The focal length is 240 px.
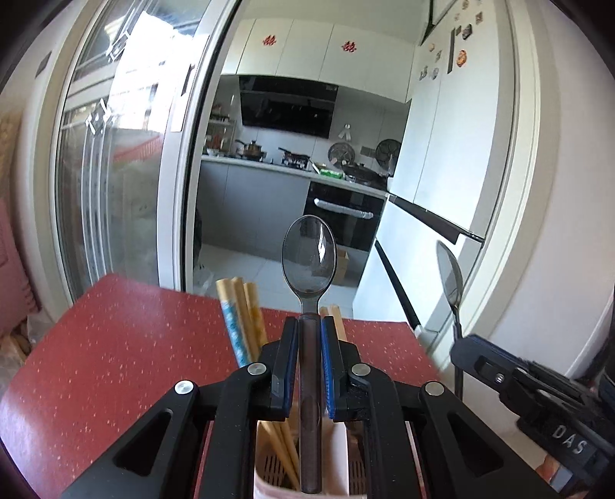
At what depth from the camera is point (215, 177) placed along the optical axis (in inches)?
69.97

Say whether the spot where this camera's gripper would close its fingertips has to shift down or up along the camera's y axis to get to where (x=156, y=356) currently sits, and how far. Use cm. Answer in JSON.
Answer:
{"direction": "down", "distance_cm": 11.3}

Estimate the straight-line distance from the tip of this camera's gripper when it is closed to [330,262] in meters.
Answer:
0.037

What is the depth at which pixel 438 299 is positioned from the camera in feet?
1.778

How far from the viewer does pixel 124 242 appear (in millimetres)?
545

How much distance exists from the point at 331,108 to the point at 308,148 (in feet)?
1.539

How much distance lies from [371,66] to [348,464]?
2.232m

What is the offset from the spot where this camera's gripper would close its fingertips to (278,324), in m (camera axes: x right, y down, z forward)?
(-0.062, 0.088, 0.325)

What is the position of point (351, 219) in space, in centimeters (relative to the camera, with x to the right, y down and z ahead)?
(32.7, -34.0, 184.3)

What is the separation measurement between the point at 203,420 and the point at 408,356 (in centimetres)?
46.4

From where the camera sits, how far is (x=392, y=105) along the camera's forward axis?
171.1 centimetres

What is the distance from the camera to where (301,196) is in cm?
179.4

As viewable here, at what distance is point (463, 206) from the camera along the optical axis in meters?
0.494

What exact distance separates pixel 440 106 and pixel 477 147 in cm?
39.2

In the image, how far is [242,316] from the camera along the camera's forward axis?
5.66 inches

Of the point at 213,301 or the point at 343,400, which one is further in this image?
the point at 213,301

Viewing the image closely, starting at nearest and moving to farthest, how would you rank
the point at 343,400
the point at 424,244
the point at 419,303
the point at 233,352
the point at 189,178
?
the point at 343,400 → the point at 233,352 → the point at 189,178 → the point at 419,303 → the point at 424,244

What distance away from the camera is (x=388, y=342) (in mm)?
468

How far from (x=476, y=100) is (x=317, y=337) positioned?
734 millimetres

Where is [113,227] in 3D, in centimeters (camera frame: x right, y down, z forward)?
(-57.4, -10.2, 50.9)

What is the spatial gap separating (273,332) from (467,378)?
18.95 inches

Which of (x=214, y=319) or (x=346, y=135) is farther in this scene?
(x=346, y=135)

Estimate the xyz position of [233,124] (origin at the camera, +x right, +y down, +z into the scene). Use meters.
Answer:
(-0.779, -1.400, 2.028)

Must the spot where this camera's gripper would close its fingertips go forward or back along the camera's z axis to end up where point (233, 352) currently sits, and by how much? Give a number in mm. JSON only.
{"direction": "forward", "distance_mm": 227}

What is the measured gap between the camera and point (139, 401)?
214 mm

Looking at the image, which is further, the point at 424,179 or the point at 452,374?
the point at 424,179

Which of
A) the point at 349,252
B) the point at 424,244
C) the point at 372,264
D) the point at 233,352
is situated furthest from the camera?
the point at 349,252
